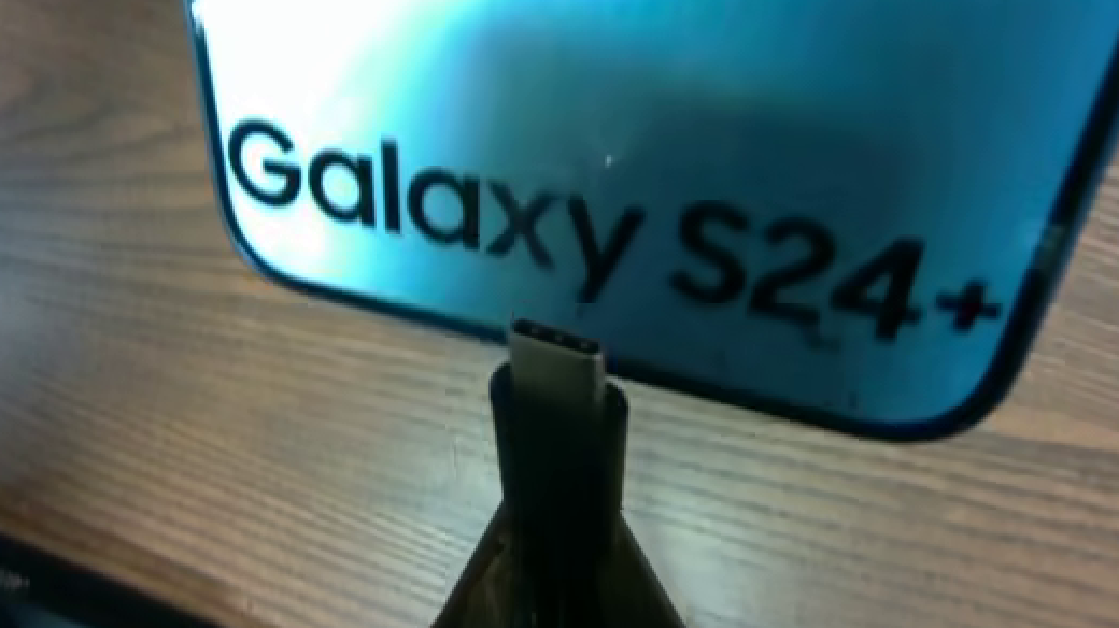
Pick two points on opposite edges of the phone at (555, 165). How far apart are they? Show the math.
Actual span ≈ 7.5 cm
Edge pixels: (214, 165), (1102, 165)
Apparent span = 1102 − 214 = 888 px
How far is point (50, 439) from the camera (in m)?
0.302
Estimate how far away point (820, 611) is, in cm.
24.6
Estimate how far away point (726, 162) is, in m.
0.053
